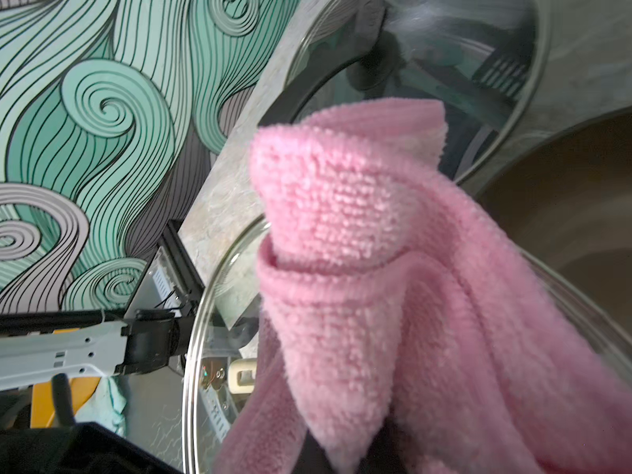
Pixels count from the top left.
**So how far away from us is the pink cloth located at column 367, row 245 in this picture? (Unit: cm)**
5.7 centimetres

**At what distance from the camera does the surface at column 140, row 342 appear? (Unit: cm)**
43.9 centimetres

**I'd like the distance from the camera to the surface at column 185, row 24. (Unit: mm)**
526 millimetres

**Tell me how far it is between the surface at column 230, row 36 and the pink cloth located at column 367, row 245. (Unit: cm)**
67.7 centimetres

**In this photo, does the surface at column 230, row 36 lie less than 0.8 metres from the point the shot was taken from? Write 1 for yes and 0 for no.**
1

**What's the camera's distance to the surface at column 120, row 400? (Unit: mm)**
680 millimetres

